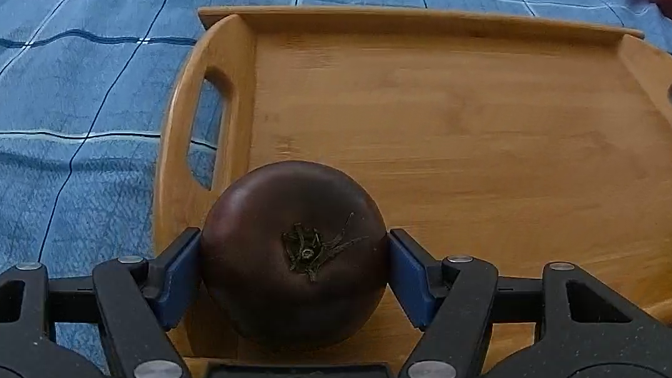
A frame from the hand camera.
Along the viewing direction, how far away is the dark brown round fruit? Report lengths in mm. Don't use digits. One hundred thirty-one millimetres
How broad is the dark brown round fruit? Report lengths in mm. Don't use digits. Fifty-six millimetres
